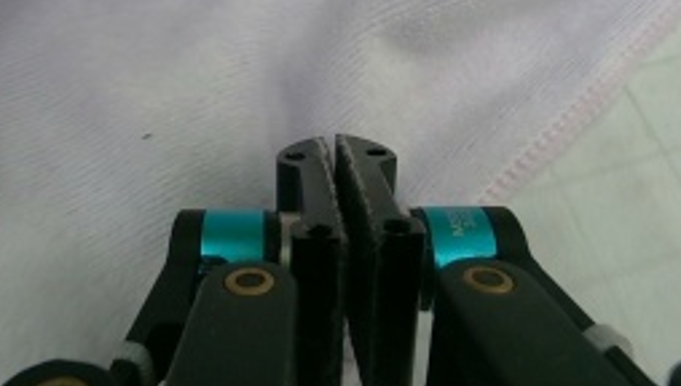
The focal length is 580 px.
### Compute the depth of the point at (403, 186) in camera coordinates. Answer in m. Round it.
0.10

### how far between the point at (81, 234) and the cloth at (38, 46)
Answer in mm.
47

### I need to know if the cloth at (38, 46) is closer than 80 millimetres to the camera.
No

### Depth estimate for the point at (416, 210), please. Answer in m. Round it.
0.09

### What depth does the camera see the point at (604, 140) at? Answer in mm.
128

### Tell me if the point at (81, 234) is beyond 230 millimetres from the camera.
No

